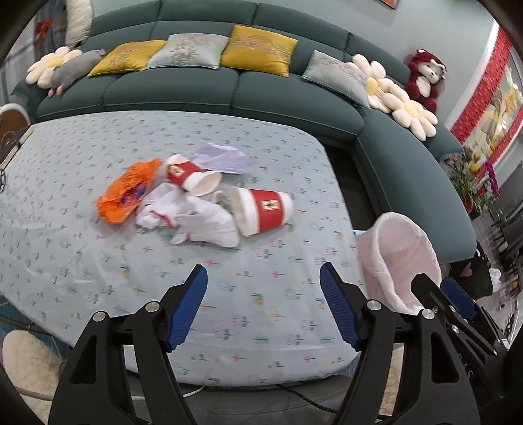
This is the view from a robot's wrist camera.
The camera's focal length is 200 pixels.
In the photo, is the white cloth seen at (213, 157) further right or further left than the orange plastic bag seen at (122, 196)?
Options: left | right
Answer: right
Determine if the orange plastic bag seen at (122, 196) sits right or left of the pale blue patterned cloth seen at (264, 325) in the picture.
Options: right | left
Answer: left
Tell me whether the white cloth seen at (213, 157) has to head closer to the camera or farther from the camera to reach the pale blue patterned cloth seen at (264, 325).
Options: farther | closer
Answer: closer
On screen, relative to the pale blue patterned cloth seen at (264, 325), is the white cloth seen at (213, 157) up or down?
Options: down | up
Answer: up
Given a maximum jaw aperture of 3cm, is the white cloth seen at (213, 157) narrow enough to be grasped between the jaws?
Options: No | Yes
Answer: No
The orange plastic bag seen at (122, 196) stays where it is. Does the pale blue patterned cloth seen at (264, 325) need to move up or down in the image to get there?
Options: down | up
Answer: up
